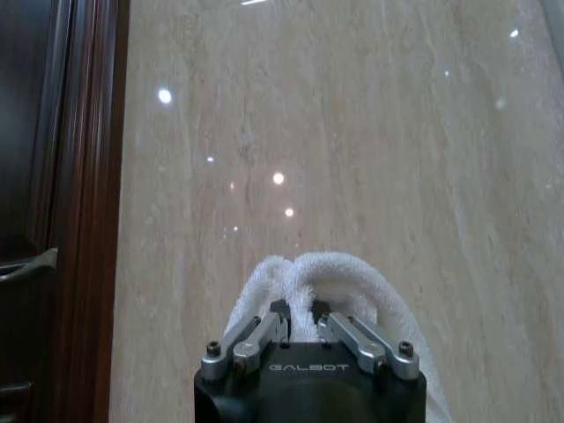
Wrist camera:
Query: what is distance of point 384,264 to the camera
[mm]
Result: Maybe 287 millimeters.
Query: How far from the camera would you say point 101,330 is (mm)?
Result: The camera is 283 millimeters from point 101,330.
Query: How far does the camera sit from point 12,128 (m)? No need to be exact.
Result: Its depth is about 0.48 meters.
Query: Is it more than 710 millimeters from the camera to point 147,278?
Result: No.
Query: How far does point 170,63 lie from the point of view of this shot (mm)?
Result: 359 millimeters, roughly.
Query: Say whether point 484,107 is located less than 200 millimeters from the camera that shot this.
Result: No.
